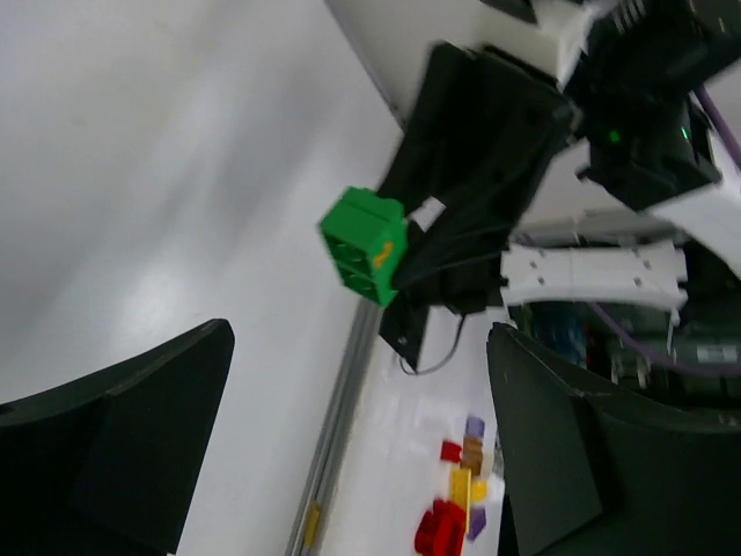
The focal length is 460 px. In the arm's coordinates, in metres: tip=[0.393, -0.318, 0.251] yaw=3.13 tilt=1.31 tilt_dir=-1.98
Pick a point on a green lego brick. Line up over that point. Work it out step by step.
Green lego brick: at (364, 228)
Spot straight below the gripper: (49, 352)
Gap right in the picture ≈ 0.051 m
Gap up in the picture ≈ 0.057 m
Picture right, in the arm's axes = (cos(yaw), sin(yaw)) = (cos(3.13), sin(3.13)) = (-1.000, 0.012)
Picture up, in the arm's axes = (-sin(yaw), cos(yaw)) = (-0.012, -1.000)
Move = gap right × picture right + gap up × picture up = 0.051 × (-1.000, 0.012) + 0.057 × (-0.012, -1.000) = (-0.052, -0.056) m
Target = tip + move = (0.393, -0.318) + (-0.052, -0.056) = (0.341, -0.374) m
Distance to move = √((-0.052)² + (-0.056)²) = 0.076 m
Lined up to begin with (within 0.02 m)? 0.076 ≥ 0.02, so no
